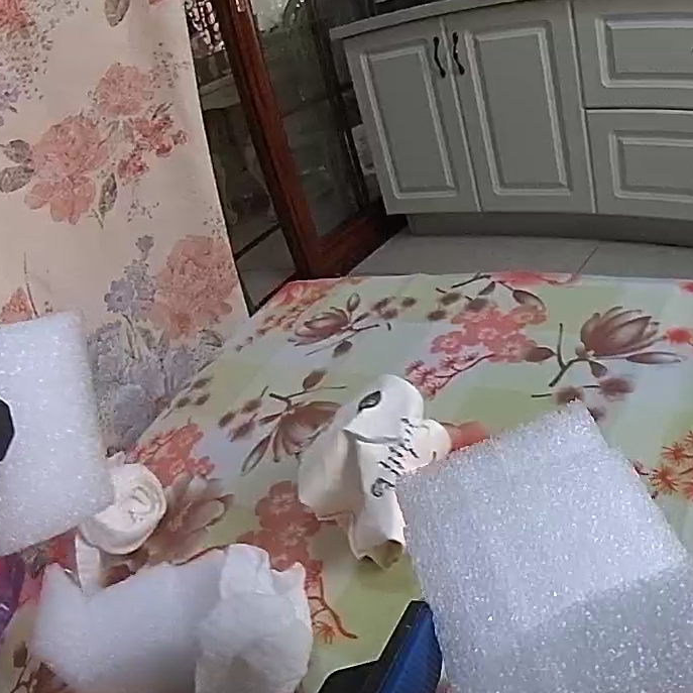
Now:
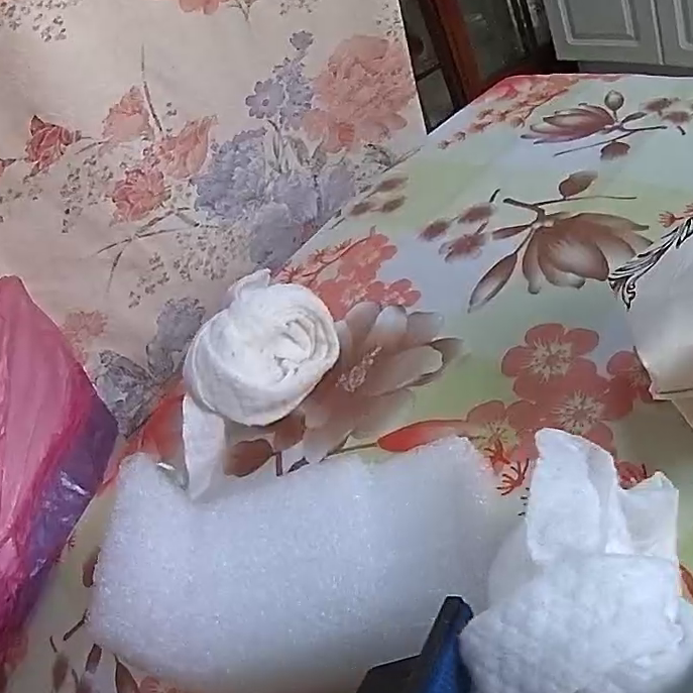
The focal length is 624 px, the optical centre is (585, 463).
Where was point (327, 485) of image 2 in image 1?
[152, 578]
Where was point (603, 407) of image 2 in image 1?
[305, 529]
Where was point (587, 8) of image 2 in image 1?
[410, 162]
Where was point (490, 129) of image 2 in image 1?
[269, 333]
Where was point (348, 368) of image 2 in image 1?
[172, 517]
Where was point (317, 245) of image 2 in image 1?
[155, 431]
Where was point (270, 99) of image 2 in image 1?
[123, 295]
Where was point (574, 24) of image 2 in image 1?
[400, 178]
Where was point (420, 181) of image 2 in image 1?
[220, 379]
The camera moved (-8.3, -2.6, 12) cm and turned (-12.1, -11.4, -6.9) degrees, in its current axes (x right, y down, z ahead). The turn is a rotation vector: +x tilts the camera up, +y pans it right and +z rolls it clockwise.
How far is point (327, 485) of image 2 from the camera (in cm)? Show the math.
Same point in image 1: (152, 578)
Lens distortion: too large to triangulate
Depth ≈ 13.9 cm
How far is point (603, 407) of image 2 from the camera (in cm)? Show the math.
Same point in image 1: (305, 529)
Lens distortion: too large to triangulate
Depth ≈ 18.1 cm
